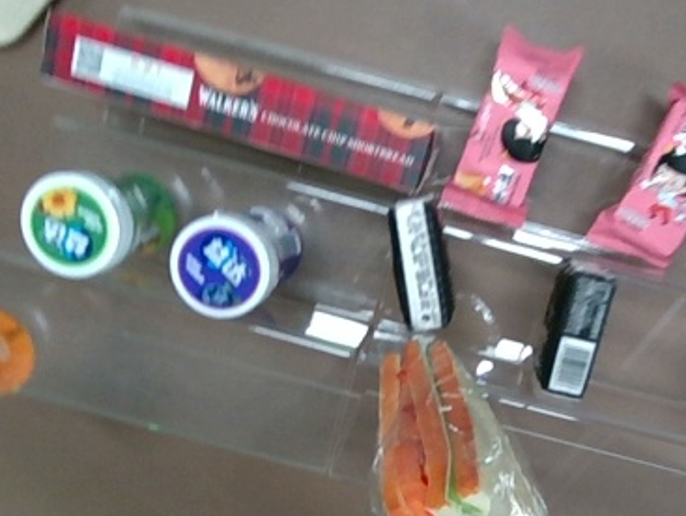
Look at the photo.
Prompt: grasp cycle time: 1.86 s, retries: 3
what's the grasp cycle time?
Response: 1.86 s

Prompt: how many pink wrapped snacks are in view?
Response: two

Prompt: How far is the point at 206,397 from where the picture was taken?
Response: 0.578m

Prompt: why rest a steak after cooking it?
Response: Resting lets the juices redistribute so less runs out when you cut it.

Prompt: Could you check which is nearer to the camera, the point at 245,197 or the point at 634,187?
Response: the point at 634,187

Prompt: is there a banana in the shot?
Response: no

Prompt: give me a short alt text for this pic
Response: Packaged snacks on a clear display rack

Prompt: Estimate the distance between the camera and the sandwich at 455,468.
Response: 0.306m

Prompt: Assess if the point at 208,367 is at a larger distance from the camera than the point at 271,221. Reply YES or NO.
Response: YES

